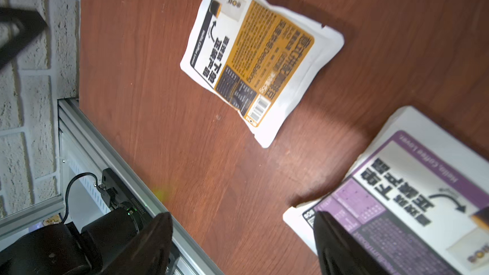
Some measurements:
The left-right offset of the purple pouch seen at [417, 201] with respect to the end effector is 4.2 inches to the right.
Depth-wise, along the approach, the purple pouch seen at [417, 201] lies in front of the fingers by 0.9 inches.
